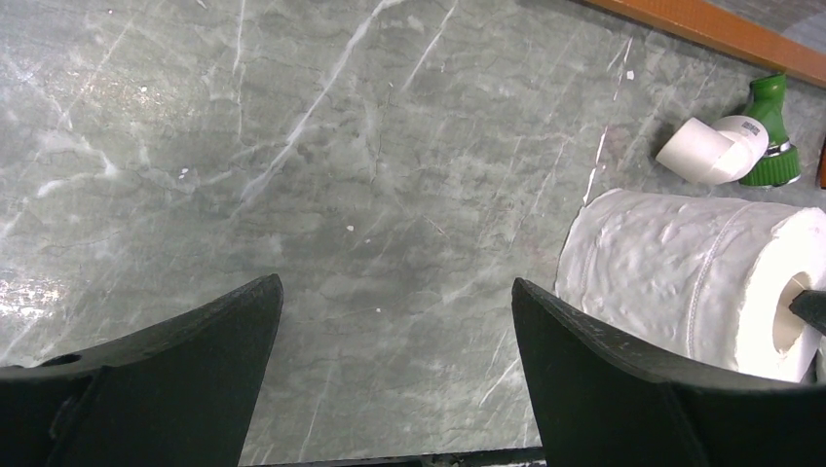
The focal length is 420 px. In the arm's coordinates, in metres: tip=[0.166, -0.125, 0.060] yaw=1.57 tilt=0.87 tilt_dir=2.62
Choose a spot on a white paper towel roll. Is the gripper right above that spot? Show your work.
White paper towel roll: pixel (687, 269)
Where the gripper would land: (339, 256)
Error right in the picture ≈ 0.145 m
Error up in the picture ≈ -0.006 m
Picture right, in the arm's axes = (cos(yaw), sin(yaw)) = (cos(1.57), sin(1.57)) = (0.001, 1.000)
Picture up, in the arm's axes = (-sin(yaw), cos(yaw)) = (-1.000, 0.001)
Move = error right · picture right + error up · picture up = 0.145 · (0.001, 1.000) + (-0.006) · (-1.000, 0.001) = (0.006, 0.145) m
New position = tip + move = (0.166, -0.125) + (0.006, 0.145) = (0.172, 0.020) m
Distance to move = √(0.006² + 0.145²) = 0.145 m
Lined up (within 0.02 m)? 0.145 ≥ 0.02, so no
